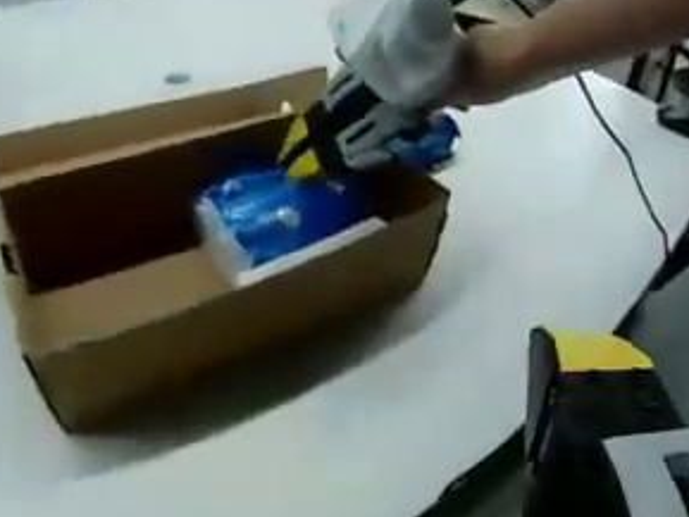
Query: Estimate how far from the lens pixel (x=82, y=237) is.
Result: about 34.8 centimeters
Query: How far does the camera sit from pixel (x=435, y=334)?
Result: about 37.7 centimeters
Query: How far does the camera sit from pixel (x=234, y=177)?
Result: about 40.2 centimeters
